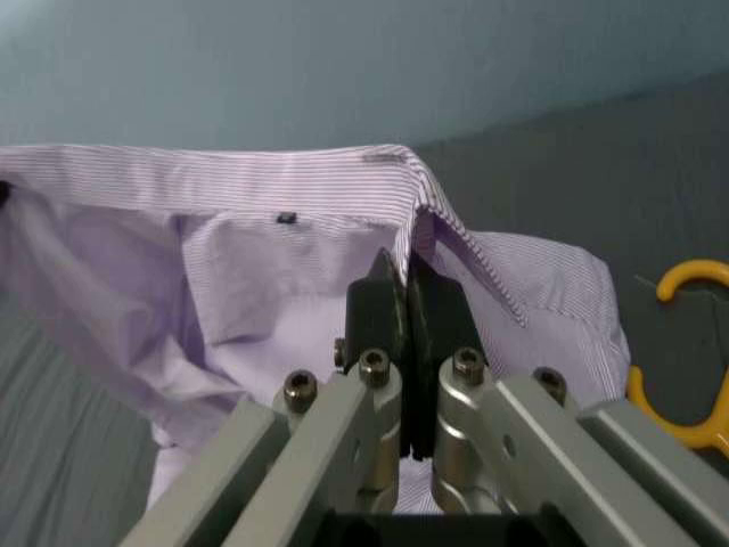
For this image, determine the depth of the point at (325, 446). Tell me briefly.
It's roughly 6.9 cm from the lens.

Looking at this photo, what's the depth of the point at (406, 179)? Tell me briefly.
14.5 cm.

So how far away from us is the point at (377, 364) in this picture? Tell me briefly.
That's 9.4 cm.

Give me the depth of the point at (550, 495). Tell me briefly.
It's 6.7 cm away.

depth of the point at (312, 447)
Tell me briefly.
Its depth is about 6.7 cm.

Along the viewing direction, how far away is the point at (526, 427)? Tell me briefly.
The camera is 7.1 cm from the point at (526, 427).

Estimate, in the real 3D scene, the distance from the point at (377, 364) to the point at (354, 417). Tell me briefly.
Approximately 1.9 cm.

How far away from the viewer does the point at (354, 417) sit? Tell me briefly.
Close to 7.6 cm.

